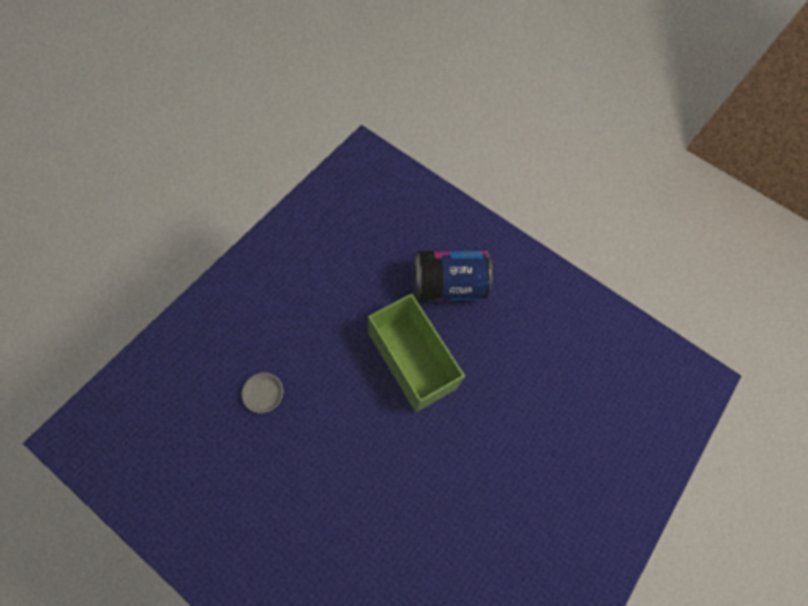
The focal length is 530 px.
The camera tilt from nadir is 24°.
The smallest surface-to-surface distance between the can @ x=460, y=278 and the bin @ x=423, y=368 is 0.5 inches.
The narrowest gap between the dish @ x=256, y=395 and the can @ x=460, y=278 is 8.9 inches.
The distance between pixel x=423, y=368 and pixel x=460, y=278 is 5.5 inches.
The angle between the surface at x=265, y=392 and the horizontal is 0°.
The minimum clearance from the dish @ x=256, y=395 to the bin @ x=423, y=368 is 5.7 inches.
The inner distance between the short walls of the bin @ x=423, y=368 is 5.2 inches.
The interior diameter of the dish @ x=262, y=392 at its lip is 2.1 inches.
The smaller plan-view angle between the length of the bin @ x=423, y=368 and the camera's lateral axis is 59°.
